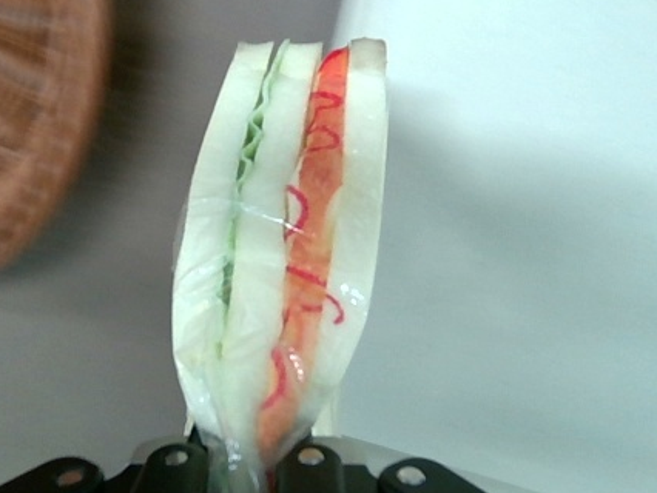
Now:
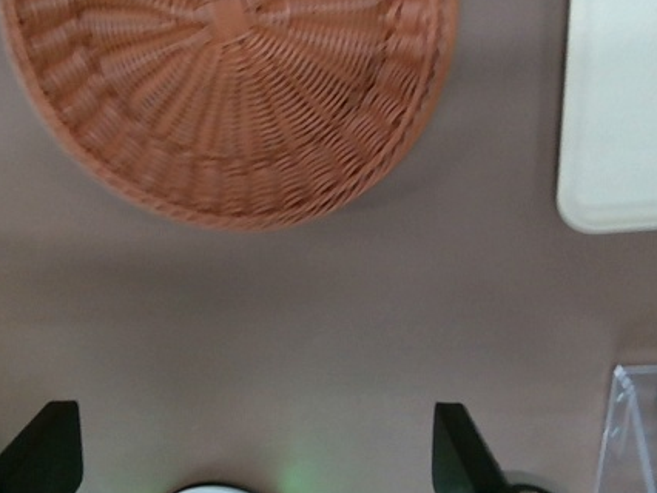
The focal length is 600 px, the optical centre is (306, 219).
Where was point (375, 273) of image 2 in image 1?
[15, 405]
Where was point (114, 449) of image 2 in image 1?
out of view
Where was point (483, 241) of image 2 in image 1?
[161, 417]
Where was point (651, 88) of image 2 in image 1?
[423, 295]
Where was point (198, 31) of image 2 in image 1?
out of view
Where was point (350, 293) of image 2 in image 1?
out of view
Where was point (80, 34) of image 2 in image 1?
out of view
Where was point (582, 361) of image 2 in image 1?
out of view
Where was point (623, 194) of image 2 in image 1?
[360, 427]
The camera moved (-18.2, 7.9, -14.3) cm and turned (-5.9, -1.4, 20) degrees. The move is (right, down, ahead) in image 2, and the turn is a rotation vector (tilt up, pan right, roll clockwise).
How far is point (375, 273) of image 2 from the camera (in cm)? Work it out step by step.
Match in image 1: (15, 405)
Lens distortion: small
With the camera's turn undone = (15, 405) rotated by (5.9, 1.4, -20) degrees = (109, 420)
Parallax in x = 109 - 375 = -266 px
Pixels from centre = 109 - 306 = -197 px
Depth = (focal length × move right - pixels from centre × move ahead) / parallax = (600 × (-18.2) - (-197) × (-14.3)) / (-266) = (-10920 - 2817.1) / (-266) = -13737.1 / (-266) = 51.6 cm
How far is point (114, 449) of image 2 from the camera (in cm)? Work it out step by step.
Match in image 1: out of view, so can't triangulate
Depth by eye ≈ 63.2 cm
